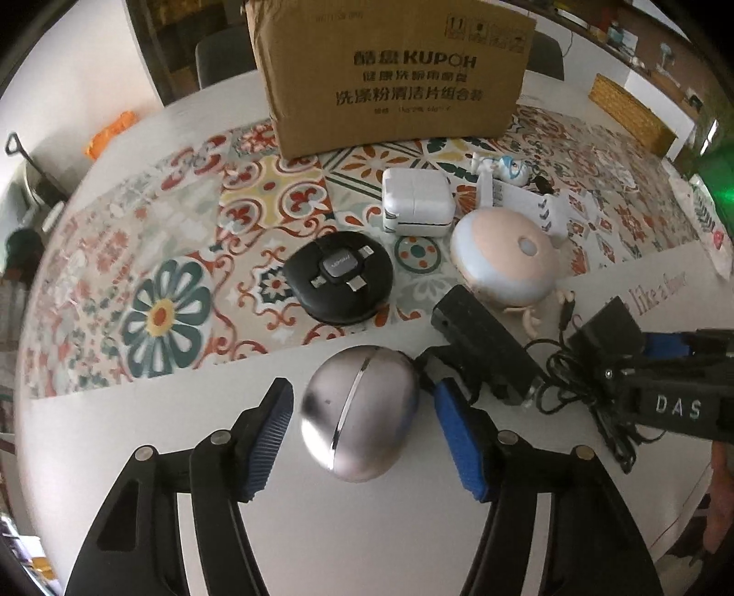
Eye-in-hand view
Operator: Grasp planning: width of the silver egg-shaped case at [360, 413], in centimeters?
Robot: 4.5 cm
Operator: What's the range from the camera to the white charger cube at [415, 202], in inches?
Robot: 6.1 in
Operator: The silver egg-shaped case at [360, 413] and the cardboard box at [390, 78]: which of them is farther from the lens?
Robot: the cardboard box
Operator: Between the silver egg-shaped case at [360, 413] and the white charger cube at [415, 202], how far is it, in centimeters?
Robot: 11.9 cm
